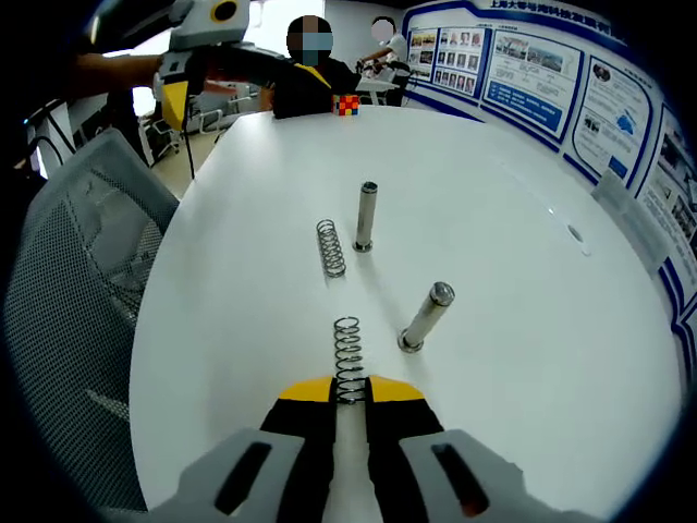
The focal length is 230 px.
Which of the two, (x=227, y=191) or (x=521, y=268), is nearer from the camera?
(x=521, y=268)

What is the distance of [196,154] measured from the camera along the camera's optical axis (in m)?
2.350

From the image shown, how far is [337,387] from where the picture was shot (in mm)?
115

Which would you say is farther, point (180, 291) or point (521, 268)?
point (521, 268)

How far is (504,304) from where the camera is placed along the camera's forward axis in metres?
0.161

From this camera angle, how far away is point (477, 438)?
0.318ft

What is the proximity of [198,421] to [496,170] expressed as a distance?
1.745 ft

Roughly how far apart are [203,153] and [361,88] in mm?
2218

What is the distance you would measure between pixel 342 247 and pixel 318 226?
0.027 metres

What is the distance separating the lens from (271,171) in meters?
0.276

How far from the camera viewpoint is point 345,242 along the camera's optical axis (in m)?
0.195

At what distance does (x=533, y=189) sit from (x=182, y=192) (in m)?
2.522

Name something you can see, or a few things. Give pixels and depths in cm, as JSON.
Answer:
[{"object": "spring", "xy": [349, 348], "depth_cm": 13.5}, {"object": "pin", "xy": [425, 319], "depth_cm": 10.7}]

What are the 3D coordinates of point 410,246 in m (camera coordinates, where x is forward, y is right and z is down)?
(0.196, 0.050, -0.020)

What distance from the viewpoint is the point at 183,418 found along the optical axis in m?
0.092

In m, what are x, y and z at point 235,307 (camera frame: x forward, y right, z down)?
(0.148, -0.083, 0.027)

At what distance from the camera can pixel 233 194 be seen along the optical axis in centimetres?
24.0
